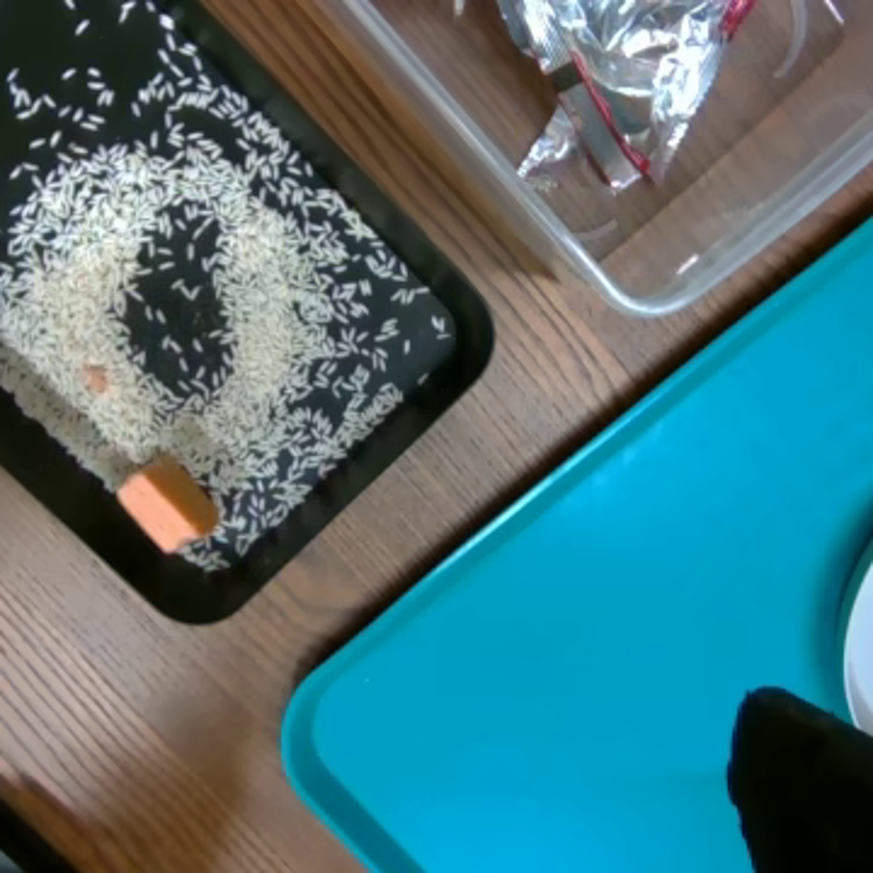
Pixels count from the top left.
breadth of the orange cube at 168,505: 3.6 cm
